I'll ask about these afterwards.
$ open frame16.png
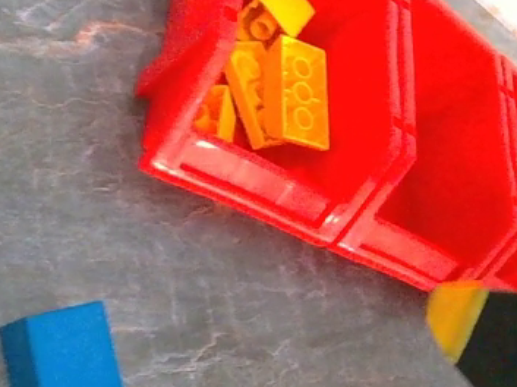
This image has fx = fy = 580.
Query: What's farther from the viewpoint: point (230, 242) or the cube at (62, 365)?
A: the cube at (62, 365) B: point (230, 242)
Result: B: point (230, 242)
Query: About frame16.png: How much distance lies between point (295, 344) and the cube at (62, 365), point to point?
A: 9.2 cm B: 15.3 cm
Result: B: 15.3 cm
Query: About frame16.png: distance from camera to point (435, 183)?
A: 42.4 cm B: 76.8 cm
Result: A: 42.4 cm
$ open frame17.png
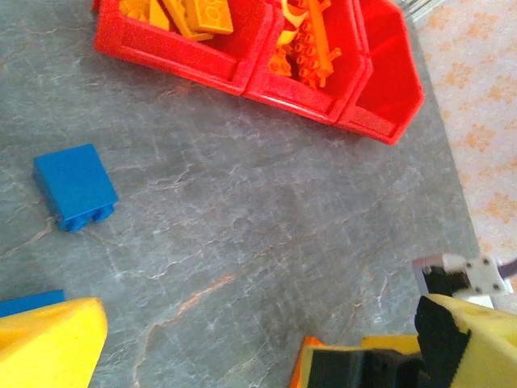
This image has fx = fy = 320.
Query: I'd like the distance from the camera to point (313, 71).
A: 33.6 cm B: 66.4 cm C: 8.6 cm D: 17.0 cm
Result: A: 33.6 cm
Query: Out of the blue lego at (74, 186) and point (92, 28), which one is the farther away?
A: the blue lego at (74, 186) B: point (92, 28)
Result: B: point (92, 28)
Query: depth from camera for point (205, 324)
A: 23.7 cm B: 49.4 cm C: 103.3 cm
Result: A: 23.7 cm
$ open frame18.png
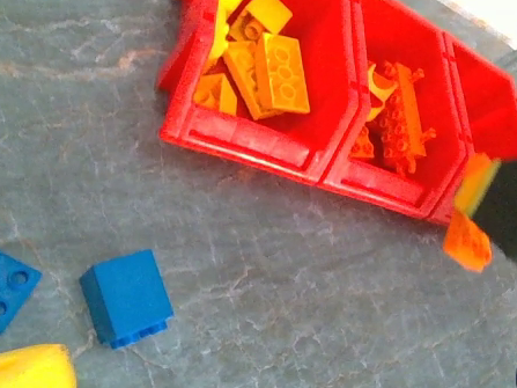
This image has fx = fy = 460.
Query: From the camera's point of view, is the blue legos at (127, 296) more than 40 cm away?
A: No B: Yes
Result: A: No
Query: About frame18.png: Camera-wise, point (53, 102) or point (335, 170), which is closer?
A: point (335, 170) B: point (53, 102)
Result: B: point (53, 102)
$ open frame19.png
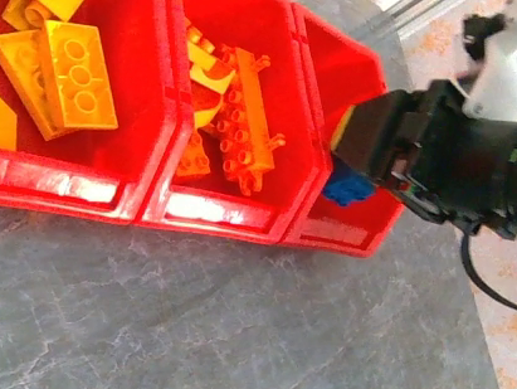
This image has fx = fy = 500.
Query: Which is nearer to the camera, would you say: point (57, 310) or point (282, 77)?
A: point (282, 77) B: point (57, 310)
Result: B: point (57, 310)
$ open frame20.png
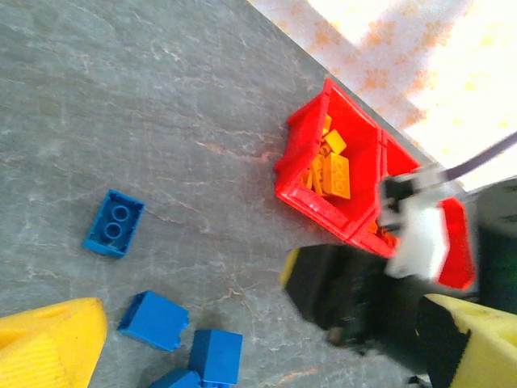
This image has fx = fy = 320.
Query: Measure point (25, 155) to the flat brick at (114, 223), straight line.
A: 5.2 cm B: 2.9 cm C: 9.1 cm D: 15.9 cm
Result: C: 9.1 cm
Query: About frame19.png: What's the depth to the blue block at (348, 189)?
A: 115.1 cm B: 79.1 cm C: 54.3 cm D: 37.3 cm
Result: D: 37.3 cm
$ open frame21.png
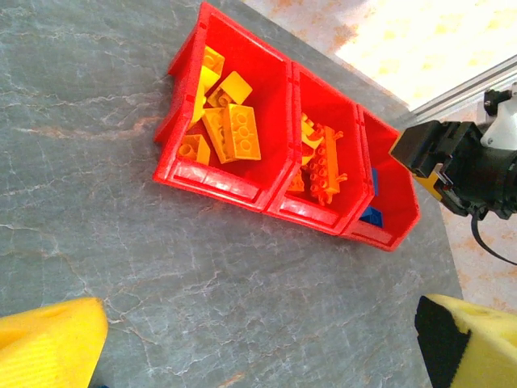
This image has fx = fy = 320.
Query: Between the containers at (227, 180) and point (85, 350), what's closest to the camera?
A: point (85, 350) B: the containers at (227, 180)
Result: A: point (85, 350)
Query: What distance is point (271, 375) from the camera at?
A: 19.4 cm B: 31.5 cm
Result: B: 31.5 cm
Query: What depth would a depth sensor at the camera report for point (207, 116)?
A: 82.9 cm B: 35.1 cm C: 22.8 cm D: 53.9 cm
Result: B: 35.1 cm
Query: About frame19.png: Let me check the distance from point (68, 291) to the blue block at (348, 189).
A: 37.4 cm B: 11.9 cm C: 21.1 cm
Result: C: 21.1 cm
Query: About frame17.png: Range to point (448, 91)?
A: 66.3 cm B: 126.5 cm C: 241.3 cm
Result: A: 66.3 cm
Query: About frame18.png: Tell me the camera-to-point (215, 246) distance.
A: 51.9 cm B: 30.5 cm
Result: B: 30.5 cm
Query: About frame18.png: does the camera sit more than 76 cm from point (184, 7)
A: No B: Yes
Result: A: No
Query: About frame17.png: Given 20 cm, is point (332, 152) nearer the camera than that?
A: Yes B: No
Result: B: No
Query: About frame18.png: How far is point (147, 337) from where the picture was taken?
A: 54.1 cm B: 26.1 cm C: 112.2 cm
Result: B: 26.1 cm
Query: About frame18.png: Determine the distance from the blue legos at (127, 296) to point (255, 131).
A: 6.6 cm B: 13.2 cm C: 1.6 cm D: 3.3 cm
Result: B: 13.2 cm
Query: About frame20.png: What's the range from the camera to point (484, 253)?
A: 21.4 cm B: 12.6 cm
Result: B: 12.6 cm
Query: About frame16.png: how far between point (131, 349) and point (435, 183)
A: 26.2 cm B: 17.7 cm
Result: A: 26.2 cm
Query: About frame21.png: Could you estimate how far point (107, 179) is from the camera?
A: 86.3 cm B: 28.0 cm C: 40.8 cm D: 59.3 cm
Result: B: 28.0 cm
